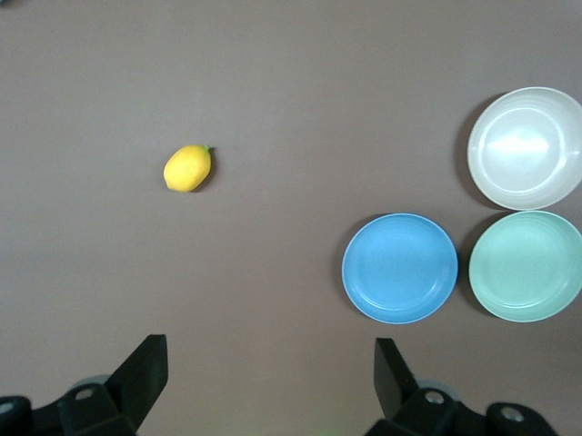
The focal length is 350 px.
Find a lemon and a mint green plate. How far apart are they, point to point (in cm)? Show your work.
Lemon: at (186, 168), depth ≈ 56.5 cm
Mint green plate: at (526, 258), depth ≈ 60.9 cm
Offset in the image plane ≈ 59.5 cm
Depth offset = 60.9 - 56.5 = 4.4 cm
Total distance = √(offset in the image plane² + depth offset²) = √(59.5² + 4.4²) = 59.7 cm
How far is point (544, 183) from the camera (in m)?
0.587
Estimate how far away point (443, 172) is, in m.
0.602
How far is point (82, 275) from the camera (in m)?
0.657
